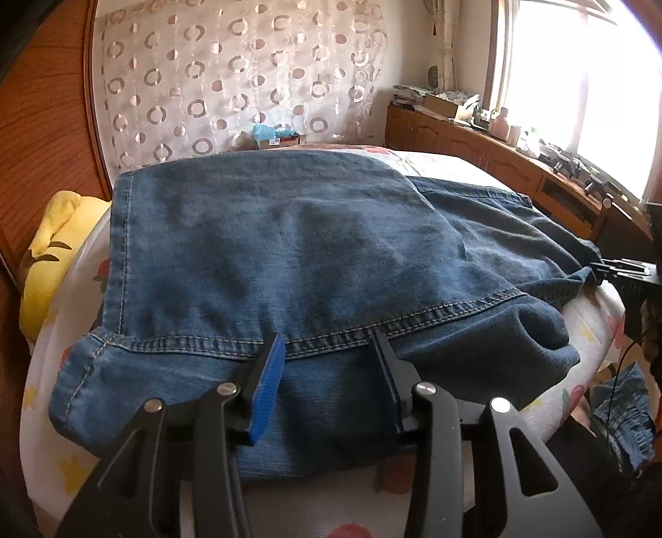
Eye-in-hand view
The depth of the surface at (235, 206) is 0.18 meters.
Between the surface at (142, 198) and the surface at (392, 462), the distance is 0.23 meters.
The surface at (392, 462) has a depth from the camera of 0.09 meters.
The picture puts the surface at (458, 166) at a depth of 0.43 meters.
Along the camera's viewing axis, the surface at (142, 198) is 0.15 meters out.
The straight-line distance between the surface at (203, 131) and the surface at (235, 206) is 1.92 meters.
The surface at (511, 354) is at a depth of 0.10 meters.
